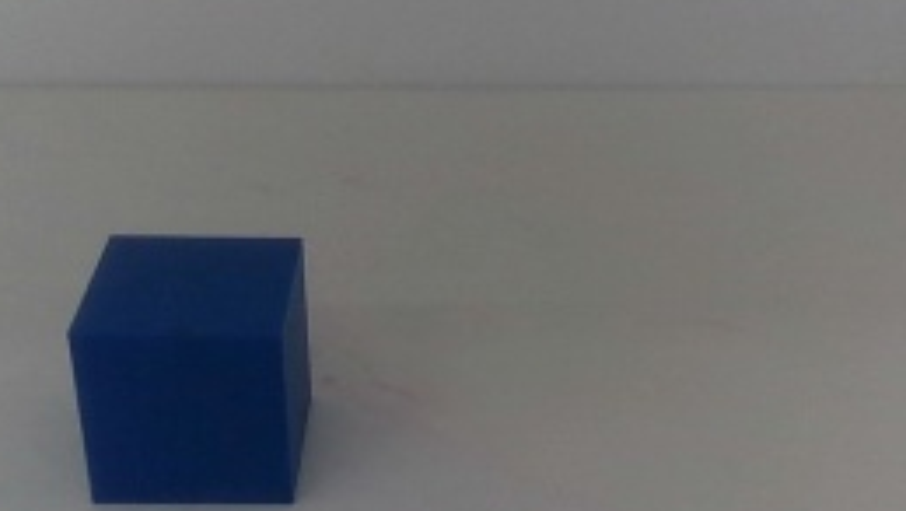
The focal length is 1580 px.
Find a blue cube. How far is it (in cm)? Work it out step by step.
Position in the image: (197, 369)
Edge pixels: (190, 236), (190, 502)
Size in pixels = 502 − 236 = 266 px
True size ≈ 7.0 cm
Depth = focal length × true size ÷ size in pixels = 1580 × 7.0 ÷ 266 = 41.6 cm
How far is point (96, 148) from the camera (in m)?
0.599
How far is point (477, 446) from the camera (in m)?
0.435
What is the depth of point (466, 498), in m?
0.414
